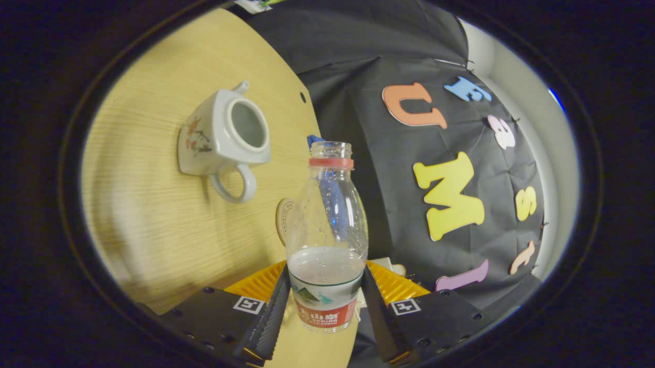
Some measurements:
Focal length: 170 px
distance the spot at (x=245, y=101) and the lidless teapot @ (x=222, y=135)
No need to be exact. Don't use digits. Six centimetres.
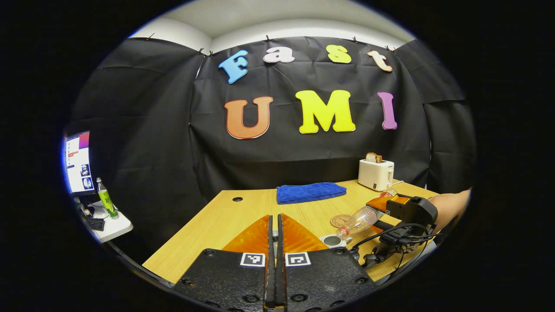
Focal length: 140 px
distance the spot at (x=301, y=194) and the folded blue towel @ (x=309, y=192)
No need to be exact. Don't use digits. Five centimetres.
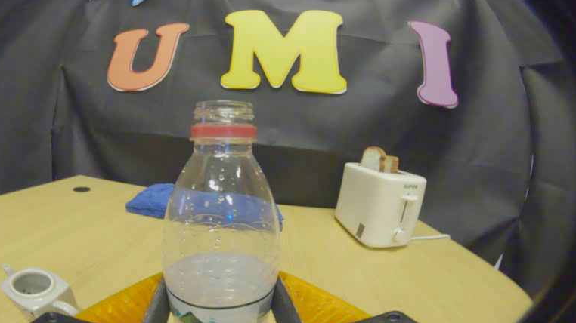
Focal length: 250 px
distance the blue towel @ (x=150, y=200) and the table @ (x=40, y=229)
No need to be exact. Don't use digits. Twenty-five centimetres.
